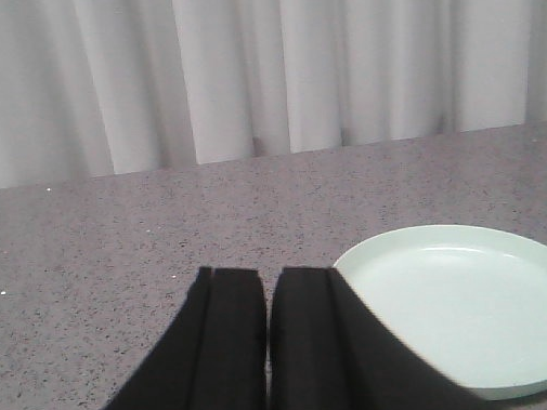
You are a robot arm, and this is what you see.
depth from camera for the spot at column 27, row 164
A rough figure will do.
Answer: Approximately 743 millimetres.
What's the distance to the spot at column 223, row 23 from the camera position? A rough figure will do.
Answer: Approximately 663 millimetres.
Please compute the straight-line distance between the spot at column 2, row 338 and the spot at column 223, row 23. A rough figure will do.
Answer: Approximately 436 millimetres.
Which has the larger depth value, the spot at column 122, row 339 or the spot at column 283, row 140?
Answer: The spot at column 283, row 140.
What is the distance between the camera and the spot at column 2, row 338? A rough figure will do.
Answer: Approximately 427 millimetres.
Which sits in front relative to the camera, the spot at column 292, row 312 or the spot at column 206, row 226?
Answer: The spot at column 292, row 312.
From the spot at column 283, row 140, how far is the spot at column 27, row 164? A rough figure will do.
Answer: Approximately 359 millimetres.
